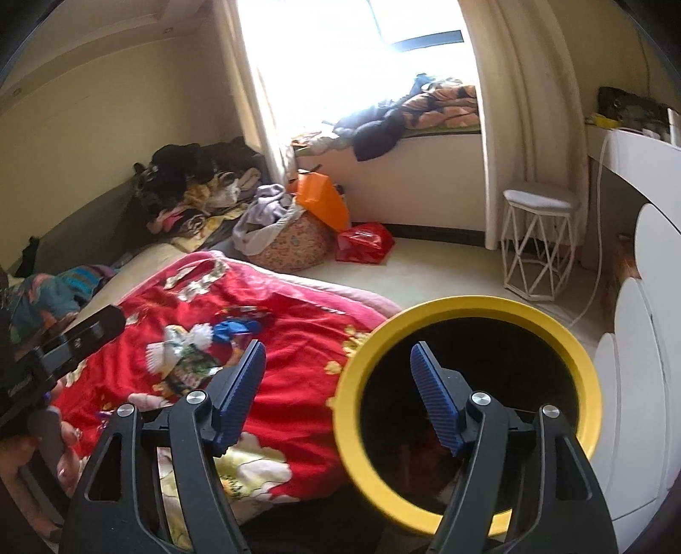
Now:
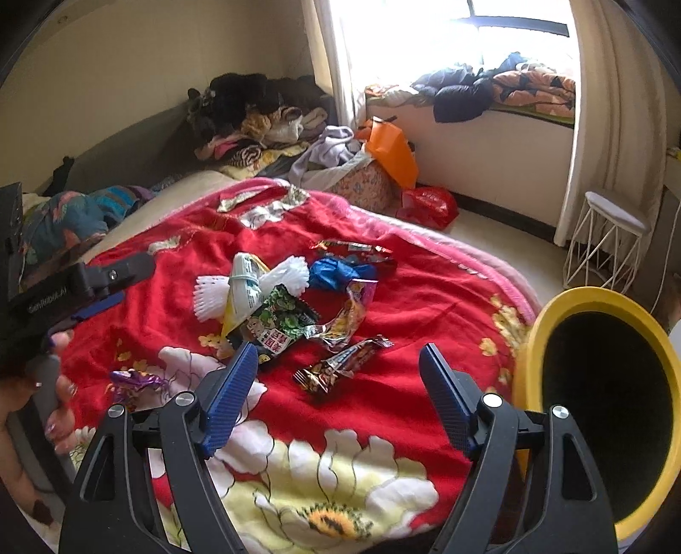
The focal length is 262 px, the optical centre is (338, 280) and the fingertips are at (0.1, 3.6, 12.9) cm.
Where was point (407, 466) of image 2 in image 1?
[271, 453]
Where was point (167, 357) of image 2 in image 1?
[133, 400]
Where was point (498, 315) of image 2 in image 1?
[349, 342]
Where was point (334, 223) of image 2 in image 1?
[236, 292]
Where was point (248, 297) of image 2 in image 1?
[174, 354]
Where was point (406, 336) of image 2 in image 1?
[274, 368]
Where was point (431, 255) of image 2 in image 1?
[303, 304]
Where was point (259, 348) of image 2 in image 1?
[183, 386]
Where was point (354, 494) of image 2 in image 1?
[231, 467]
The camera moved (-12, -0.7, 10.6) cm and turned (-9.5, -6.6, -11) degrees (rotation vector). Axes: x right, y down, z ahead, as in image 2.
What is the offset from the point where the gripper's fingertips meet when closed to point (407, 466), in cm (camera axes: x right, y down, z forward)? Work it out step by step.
Same point in image 1: (271, 453)
Lens distortion: too large to triangulate
Depth by eye ≈ 14.4 cm
Right of the camera ≈ 4.8 cm
Down from the camera ≈ 13.0 cm
Offset = (right, down, depth) − fingertips = (4.8, 13.0, 14.4) − (0.1, 3.6, 12.9) = (4.7, 9.4, 1.5) cm
Would closing now pinch that exact spot? no
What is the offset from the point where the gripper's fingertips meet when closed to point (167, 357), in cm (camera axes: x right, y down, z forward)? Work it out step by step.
Same point in image 1: (133, 400)
Lens distortion: too large to triangulate
Depth by eye ≈ 21.5 cm
Right of the camera ≈ -17.5 cm
Down from the camera ≈ 7.9 cm
Offset = (right, down, depth) − fingertips = (-17.5, 7.9, 21.5) − (0.1, 3.6, 12.9) = (-17.6, 4.3, 8.6) cm
Would closing now pinch that exact spot? no
